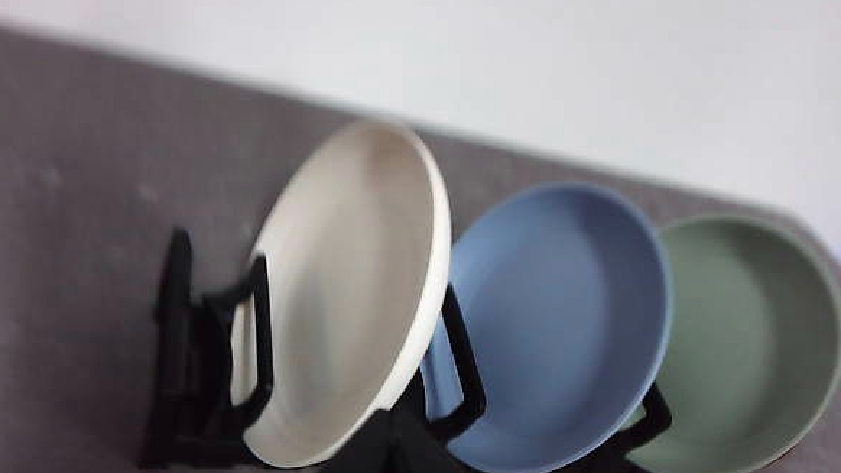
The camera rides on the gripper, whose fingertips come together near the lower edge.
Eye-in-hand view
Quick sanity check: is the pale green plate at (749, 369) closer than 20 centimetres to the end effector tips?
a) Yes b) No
b
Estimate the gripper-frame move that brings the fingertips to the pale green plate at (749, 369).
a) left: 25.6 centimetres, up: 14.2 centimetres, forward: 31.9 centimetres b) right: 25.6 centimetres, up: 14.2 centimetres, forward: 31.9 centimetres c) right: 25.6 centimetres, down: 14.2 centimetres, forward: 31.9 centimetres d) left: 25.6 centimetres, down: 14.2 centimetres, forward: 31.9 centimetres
c
